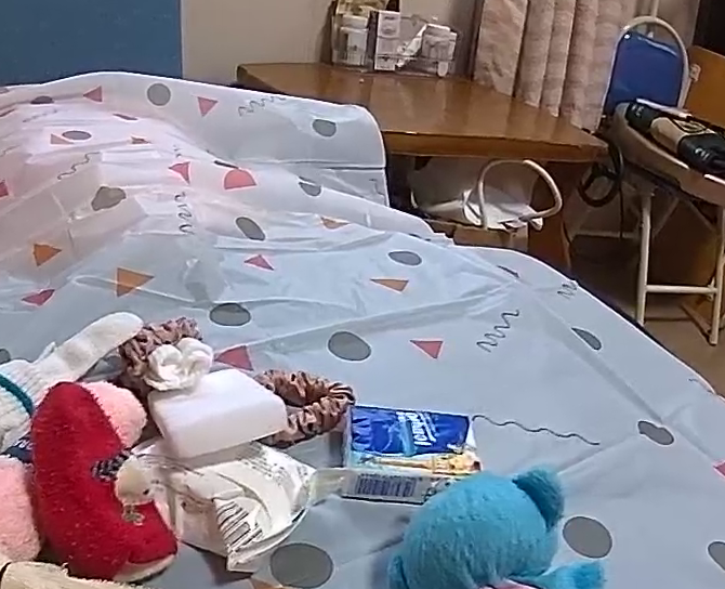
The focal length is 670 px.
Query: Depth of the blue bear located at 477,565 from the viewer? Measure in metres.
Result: approximately 0.263 metres
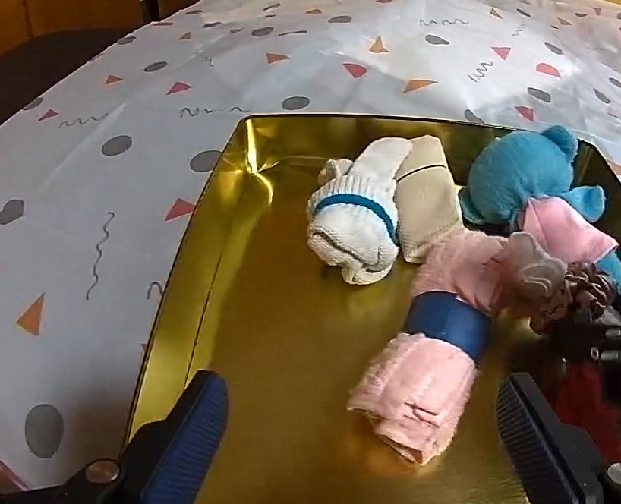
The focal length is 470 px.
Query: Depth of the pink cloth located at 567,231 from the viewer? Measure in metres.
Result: approximately 0.257 metres
